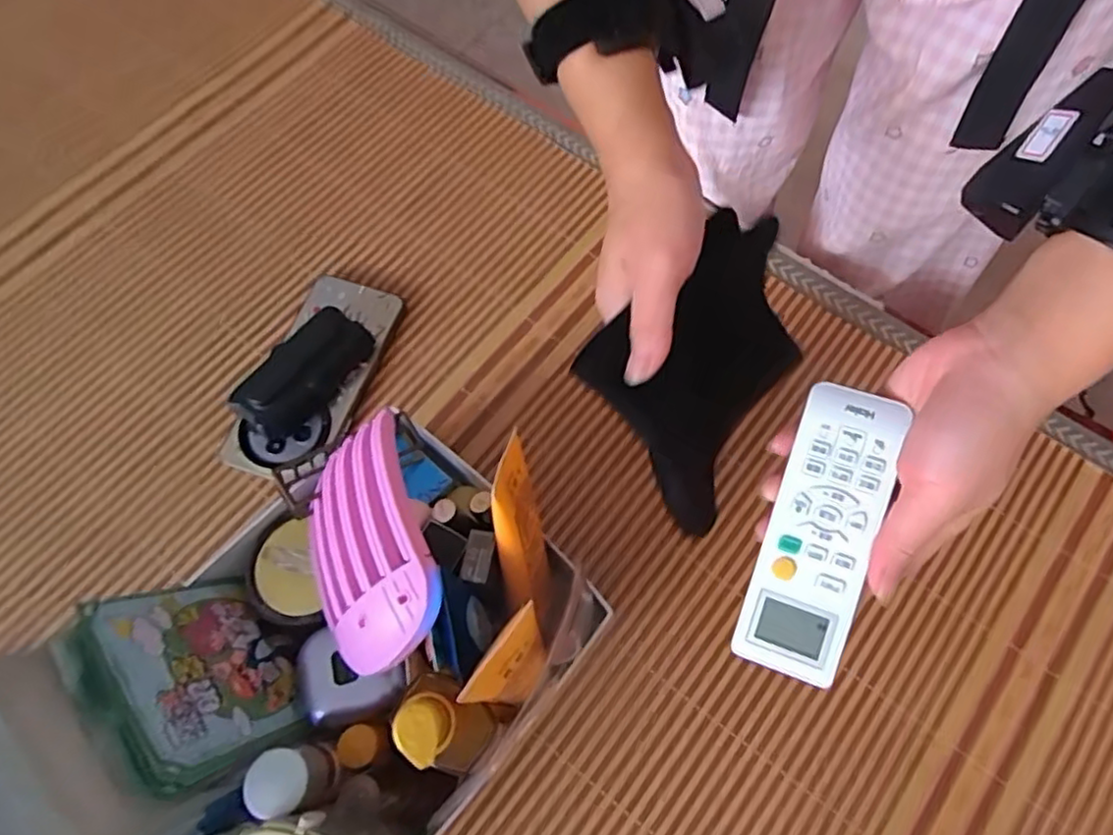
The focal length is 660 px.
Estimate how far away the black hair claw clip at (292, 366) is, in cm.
51.0
